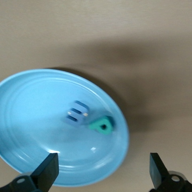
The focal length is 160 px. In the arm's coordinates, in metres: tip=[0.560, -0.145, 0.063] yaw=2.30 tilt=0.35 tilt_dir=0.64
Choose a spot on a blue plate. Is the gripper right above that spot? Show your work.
Blue plate: at (21, 120)
Going straight down, the gripper lands at: (108, 124)
Offset right in the picture ~ -0.127 m
Offset up in the picture ~ 0.003 m
Picture right, in the arm's axes = (cos(yaw), sin(yaw)) = (cos(2.30), sin(2.30)) = (-0.666, 0.746)
Picture up, in the arm's axes = (-sin(yaw), cos(yaw)) = (-0.746, -0.666)
Move = offset right * picture right + offset up * picture up = -0.127 * (-0.666, 0.746) + 0.003 * (-0.746, -0.666) = (0.082, -0.097) m
New position = tip + move = (0.560, -0.145) + (0.082, -0.097) = (0.642, -0.242) m
Distance to move = sqrt(0.082**2 + (-0.097)**2) = 0.127 m
Lined up (within 0.02 m)? 0.127 >= 0.02, so no
